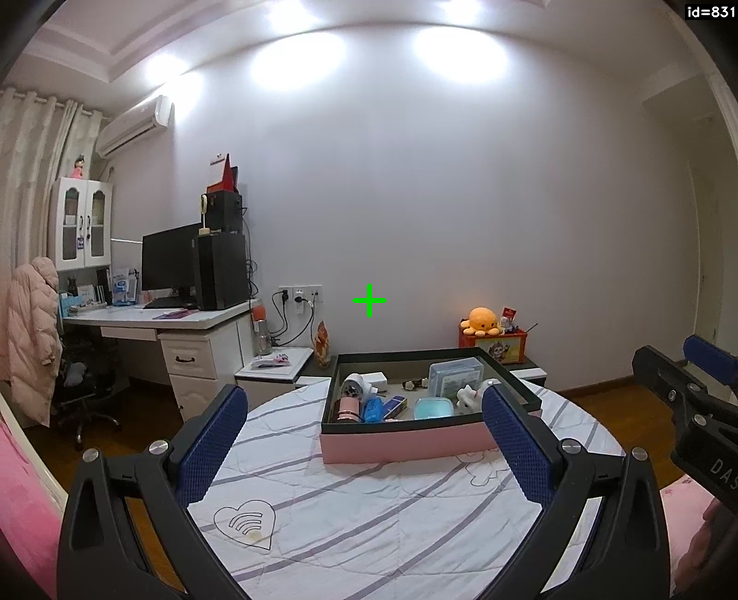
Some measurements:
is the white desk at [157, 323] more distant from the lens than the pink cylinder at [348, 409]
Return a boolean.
true
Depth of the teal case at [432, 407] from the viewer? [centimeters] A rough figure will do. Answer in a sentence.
The teal case at [432, 407] has a depth from the camera of 35 cm.
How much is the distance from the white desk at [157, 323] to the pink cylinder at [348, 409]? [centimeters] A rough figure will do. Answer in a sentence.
The segment joining the white desk at [157, 323] and the pink cylinder at [348, 409] has a length of 114 cm.
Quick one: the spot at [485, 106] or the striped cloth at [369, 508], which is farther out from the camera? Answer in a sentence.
Given the striped cloth at [369, 508] and the spot at [485, 106], the farther one from the lens is the spot at [485, 106].
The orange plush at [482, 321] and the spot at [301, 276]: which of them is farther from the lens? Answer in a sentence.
When the orange plush at [482, 321] and the spot at [301, 276] are compared by camera distance, the farther is the spot at [301, 276].
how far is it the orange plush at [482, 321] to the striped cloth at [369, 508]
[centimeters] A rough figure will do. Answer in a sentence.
The distance from the orange plush at [482, 321] to the striped cloth at [369, 508] is 119 cm.
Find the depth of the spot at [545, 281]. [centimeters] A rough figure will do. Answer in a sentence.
The z-distance from the camera to the spot at [545, 281] is 140 cm.
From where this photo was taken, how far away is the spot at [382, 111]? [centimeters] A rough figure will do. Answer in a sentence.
From where the picture was taken, the spot at [382, 111] is about 133 cm away.
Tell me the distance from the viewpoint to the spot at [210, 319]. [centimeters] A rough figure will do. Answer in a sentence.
The depth at the spot at [210, 319] is 105 cm.
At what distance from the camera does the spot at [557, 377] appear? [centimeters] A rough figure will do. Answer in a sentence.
The z-distance from the camera to the spot at [557, 377] is 148 cm.
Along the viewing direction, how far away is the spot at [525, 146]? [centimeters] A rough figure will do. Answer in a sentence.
The depth of the spot at [525, 146] is 129 cm.
